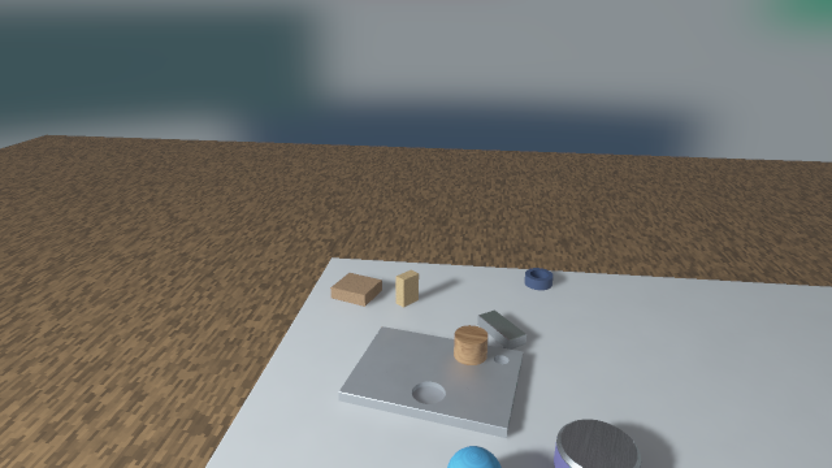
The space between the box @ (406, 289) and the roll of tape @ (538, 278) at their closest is 8 in.
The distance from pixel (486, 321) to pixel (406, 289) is 6 in.
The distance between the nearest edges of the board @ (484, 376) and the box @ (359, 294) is 3 in.
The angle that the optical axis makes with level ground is 23 deg.
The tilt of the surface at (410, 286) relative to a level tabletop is 90 deg.
